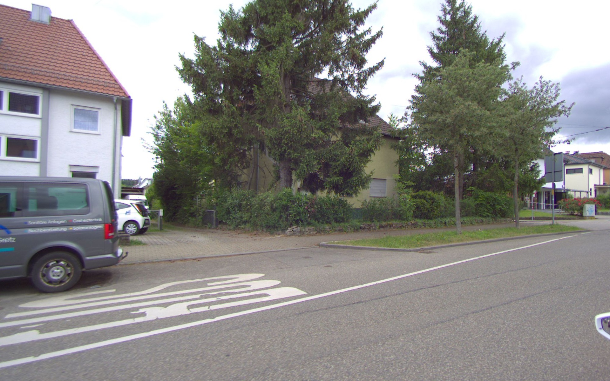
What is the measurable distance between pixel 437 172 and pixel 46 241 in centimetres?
2032

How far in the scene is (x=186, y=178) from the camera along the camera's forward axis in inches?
919

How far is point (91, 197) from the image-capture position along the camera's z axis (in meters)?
5.76

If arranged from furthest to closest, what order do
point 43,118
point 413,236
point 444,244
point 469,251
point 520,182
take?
point 520,182 → point 43,118 → point 413,236 → point 444,244 → point 469,251

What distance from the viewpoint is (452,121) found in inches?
472

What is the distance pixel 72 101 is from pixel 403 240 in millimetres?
16169

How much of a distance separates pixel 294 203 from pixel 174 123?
13.8 meters

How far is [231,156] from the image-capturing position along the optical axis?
663 inches

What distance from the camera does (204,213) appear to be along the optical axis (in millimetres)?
19805

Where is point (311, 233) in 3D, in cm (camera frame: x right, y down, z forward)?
(17, 154, 1244)

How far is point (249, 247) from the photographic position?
9.60 m

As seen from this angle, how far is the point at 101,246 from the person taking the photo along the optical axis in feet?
19.0

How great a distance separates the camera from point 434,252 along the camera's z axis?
358 inches

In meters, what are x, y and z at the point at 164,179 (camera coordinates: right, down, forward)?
(-11.42, -1.03, 24.96)

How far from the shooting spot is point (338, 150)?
44.4 ft

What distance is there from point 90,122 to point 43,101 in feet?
6.18

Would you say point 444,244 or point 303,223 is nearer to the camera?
point 444,244

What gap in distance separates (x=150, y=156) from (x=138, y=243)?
16.6 meters

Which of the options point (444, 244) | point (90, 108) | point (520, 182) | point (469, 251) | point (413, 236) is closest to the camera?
point (469, 251)

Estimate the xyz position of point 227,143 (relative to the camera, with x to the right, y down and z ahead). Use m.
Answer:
(-4.30, -2.53, 16.78)

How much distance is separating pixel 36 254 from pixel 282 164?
9881mm

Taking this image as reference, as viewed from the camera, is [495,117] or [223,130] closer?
[495,117]

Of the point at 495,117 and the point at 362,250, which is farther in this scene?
the point at 495,117
